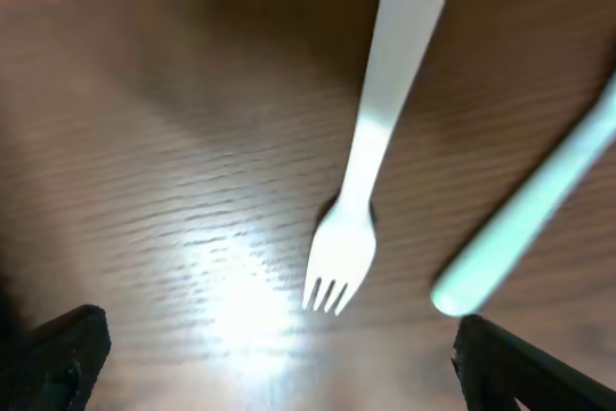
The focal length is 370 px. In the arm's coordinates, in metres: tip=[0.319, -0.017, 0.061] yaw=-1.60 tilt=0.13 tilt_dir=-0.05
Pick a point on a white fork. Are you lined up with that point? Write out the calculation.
White fork: pixel (343, 241)
Spot straight below the gripper: (278, 234)
Offset right in the image: about 0.028 m
Offset up in the image: about -0.002 m
Image right, in the arm's axes = (cos(yaw), sin(yaw)) = (cos(-1.60), sin(-1.60)) = (-0.029, -1.000)
Image up, in the arm's axes = (-sin(yaw), cos(yaw)) = (1.000, -0.029)
Move = offset right * image right + offset up * image up = 0.028 * (-0.029, -1.000) + (-0.002) * (1.000, -0.029) = (-0.003, -0.028) m
Target = tip + move = (0.319, -0.017) + (-0.003, -0.028) = (0.316, -0.045) m
Distance to move = sqrt((-0.003)^2 + (-0.028)^2) = 0.028 m
Lined up (within 0.02 m)? 0.028 >= 0.02, so no
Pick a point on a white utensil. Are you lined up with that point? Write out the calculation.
White utensil: pixel (480, 267)
Spot straight below the gripper: (278, 234)
Offset right in the image: about 0.087 m
Offset up in the image: about -0.011 m
Image right, in the arm's axes = (cos(yaw), sin(yaw)) = (cos(-1.60), sin(-1.60)) = (-0.029, -1.000)
Image up, in the arm's axes = (-sin(yaw), cos(yaw)) = (1.000, -0.029)
Move = offset right * image right + offset up * image up = 0.087 * (-0.029, -1.000) + (-0.011) * (1.000, -0.029) = (-0.014, -0.087) m
Target = tip + move = (0.319, -0.017) + (-0.014, -0.087) = (0.305, -0.104) m
Distance to move = sqrt((-0.014)^2 + (-0.087)^2) = 0.088 m
Lined up (within 0.02 m)? 0.088 >= 0.02, so no
